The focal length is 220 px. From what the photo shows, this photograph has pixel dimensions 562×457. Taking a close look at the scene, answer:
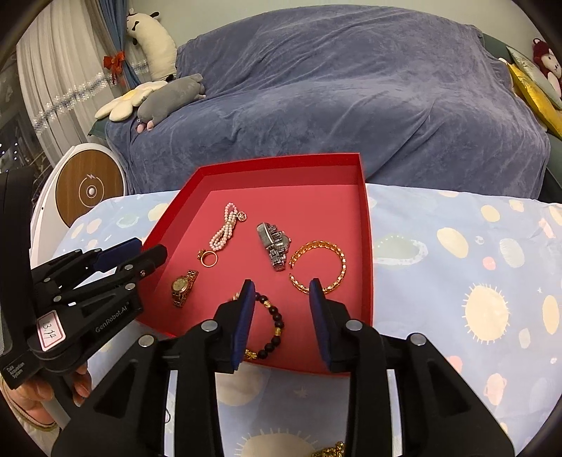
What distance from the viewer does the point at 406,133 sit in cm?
55.3

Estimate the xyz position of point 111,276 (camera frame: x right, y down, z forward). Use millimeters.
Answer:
(-111, 32, 106)

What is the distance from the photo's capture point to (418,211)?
0.751ft

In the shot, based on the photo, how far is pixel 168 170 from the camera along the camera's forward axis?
2.995 feet

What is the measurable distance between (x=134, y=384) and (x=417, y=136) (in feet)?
2.554

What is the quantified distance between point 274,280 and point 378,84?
825 mm

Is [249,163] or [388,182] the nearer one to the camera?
[249,163]

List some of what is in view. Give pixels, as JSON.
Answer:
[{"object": "dark beaded bracelet", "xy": [269, 329]}]

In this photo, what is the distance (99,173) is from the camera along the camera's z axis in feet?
2.677

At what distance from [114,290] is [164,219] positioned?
0.168 m

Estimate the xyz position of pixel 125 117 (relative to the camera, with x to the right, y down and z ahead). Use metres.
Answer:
(-0.875, -0.621, 0.864)

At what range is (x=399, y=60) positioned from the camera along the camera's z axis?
66.5cm

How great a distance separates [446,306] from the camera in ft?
0.481

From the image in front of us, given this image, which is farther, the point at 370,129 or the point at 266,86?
the point at 266,86

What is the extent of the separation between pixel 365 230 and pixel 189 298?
0.193 meters

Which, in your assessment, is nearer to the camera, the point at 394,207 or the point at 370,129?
the point at 394,207

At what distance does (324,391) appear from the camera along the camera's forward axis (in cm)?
13.0

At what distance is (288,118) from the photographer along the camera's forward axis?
0.656 m
